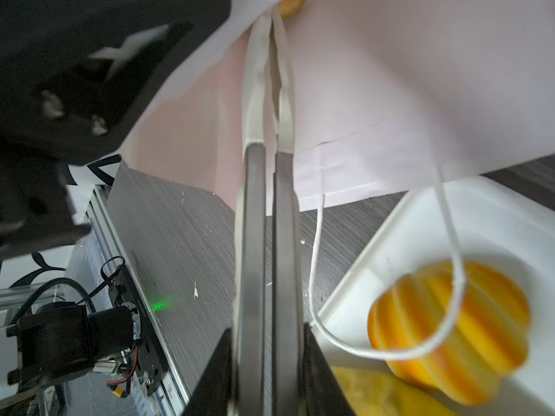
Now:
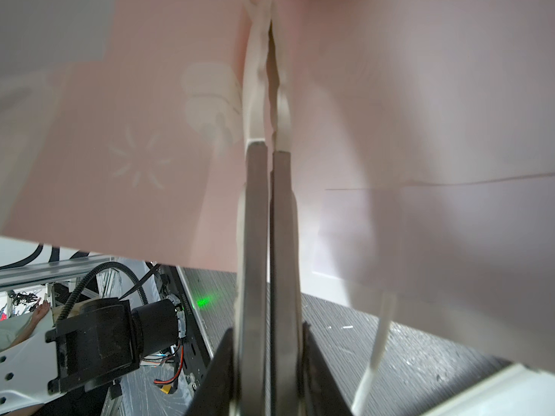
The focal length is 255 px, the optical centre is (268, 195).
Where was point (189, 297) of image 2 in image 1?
[144, 302]
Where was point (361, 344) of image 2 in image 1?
hidden
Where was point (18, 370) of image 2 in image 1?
out of view
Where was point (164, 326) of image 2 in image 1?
[119, 328]
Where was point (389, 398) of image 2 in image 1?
hidden
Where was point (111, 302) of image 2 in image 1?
[69, 305]
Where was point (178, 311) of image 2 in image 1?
[134, 314]
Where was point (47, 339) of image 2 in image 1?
[8, 334]
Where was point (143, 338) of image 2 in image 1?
[98, 340]
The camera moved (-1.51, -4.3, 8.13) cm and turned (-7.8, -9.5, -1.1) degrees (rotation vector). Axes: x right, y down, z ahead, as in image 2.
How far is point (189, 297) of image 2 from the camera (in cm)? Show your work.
Match in image 1: (144, 302)
Lens distortion: small, but non-square pixels can throw off triangulation
Estimated depth ≈ 37.6 cm
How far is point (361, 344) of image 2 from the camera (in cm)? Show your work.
Match in image 1: hidden, so can't triangulate
Estimated depth ≈ 18.3 cm
